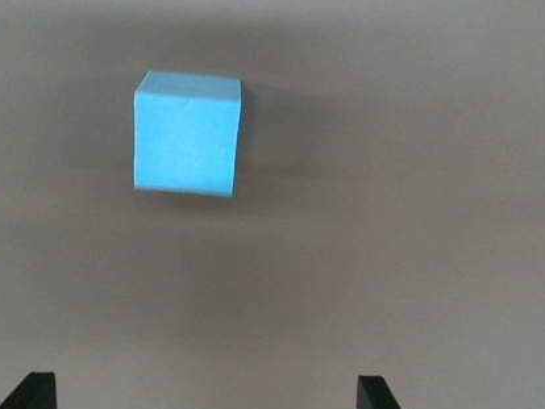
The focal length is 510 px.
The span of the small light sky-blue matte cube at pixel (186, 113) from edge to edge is 6 centimetres.
